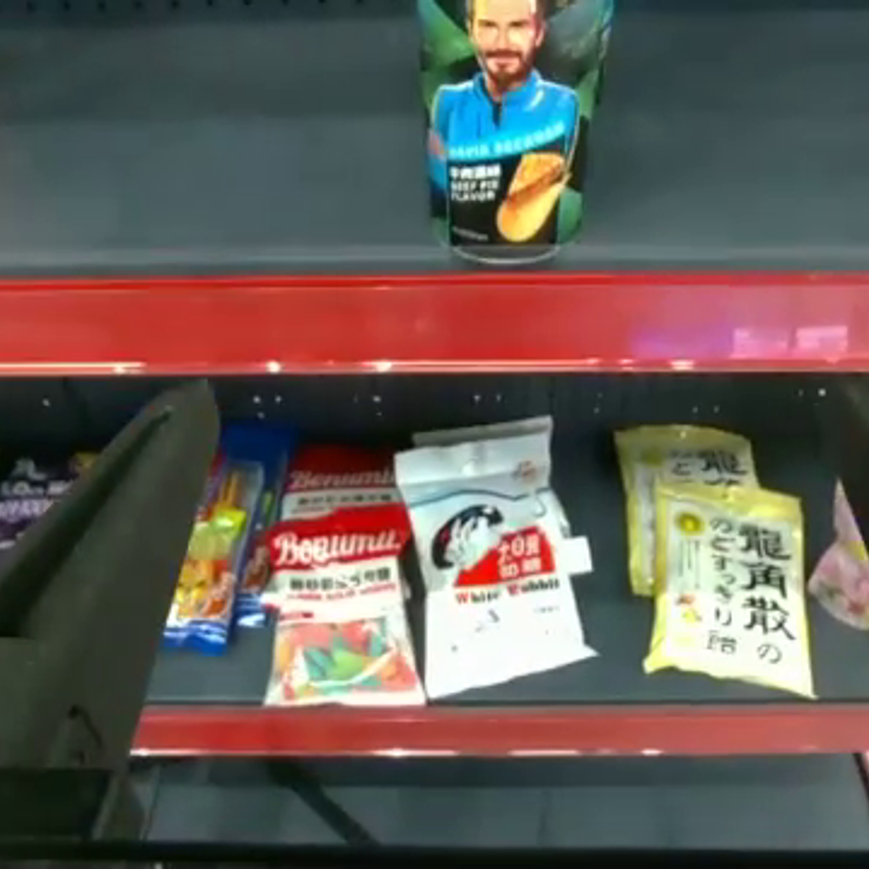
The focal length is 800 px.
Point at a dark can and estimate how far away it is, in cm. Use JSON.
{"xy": [515, 121], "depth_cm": 27.6}
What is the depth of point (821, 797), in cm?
93.7
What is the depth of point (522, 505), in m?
0.688
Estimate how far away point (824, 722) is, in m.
0.631
